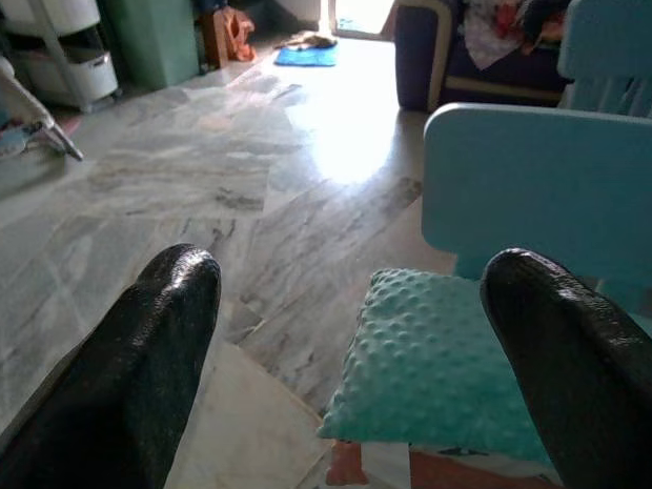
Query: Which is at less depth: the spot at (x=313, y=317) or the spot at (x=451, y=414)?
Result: spot at (x=451, y=414)
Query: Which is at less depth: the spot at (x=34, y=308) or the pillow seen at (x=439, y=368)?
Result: pillow seen at (x=439, y=368)
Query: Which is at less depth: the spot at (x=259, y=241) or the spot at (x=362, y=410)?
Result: spot at (x=362, y=410)
